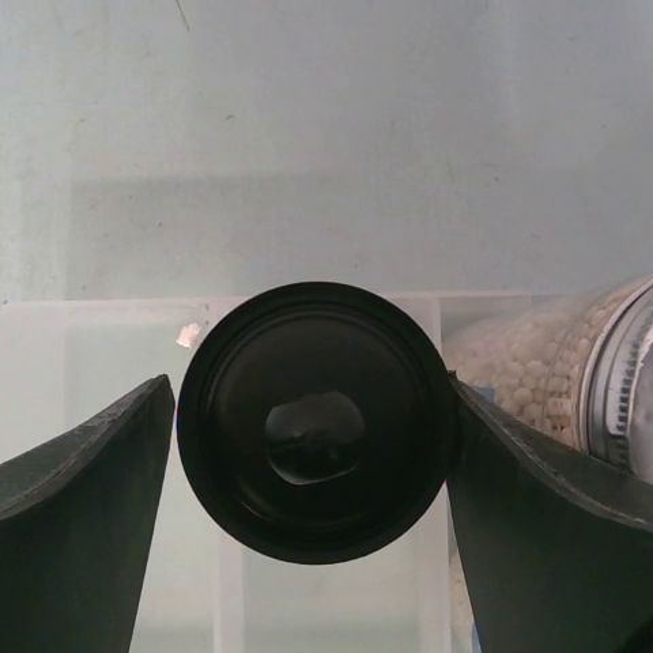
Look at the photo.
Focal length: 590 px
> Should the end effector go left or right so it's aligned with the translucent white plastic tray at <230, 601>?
Left.
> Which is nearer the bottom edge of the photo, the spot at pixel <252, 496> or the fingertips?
The spot at pixel <252, 496>.
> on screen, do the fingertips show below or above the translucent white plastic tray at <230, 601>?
Above.
